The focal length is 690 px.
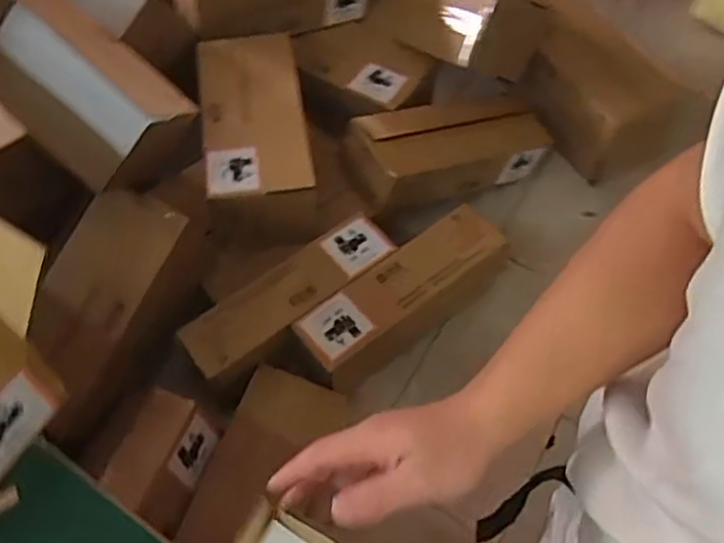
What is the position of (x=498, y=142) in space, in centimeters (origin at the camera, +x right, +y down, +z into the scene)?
(32.5, -31.7, 171.4)

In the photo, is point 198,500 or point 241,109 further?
point 241,109

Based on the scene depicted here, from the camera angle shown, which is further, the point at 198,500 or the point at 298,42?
the point at 298,42

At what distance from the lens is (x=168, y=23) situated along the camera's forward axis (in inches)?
59.33

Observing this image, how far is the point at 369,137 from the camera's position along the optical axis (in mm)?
1554

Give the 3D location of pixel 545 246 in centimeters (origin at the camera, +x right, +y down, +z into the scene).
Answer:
(43.7, -6.6, 174.3)

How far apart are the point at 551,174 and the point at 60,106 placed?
1170 millimetres

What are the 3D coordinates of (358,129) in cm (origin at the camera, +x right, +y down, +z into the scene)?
(-1.3, -33.8, 162.9)

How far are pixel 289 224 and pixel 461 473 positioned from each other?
1152 mm

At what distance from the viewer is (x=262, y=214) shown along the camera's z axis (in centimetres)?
153.8

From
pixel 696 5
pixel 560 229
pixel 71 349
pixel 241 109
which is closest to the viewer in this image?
pixel 71 349

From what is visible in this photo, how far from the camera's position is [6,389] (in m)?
0.626

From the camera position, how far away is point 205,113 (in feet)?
4.980

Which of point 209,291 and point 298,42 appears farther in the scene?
point 298,42

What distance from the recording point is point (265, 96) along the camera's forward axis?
61.07 inches

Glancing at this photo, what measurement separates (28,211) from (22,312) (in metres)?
0.801

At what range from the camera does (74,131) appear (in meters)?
1.330

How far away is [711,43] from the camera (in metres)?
2.037

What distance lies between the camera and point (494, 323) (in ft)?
5.774

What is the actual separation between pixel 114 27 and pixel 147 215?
66.6 centimetres

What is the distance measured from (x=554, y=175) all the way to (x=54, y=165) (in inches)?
46.52

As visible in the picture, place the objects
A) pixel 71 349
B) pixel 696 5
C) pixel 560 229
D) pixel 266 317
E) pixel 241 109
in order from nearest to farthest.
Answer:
pixel 71 349 < pixel 266 317 < pixel 241 109 < pixel 560 229 < pixel 696 5

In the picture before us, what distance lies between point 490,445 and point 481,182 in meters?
1.306
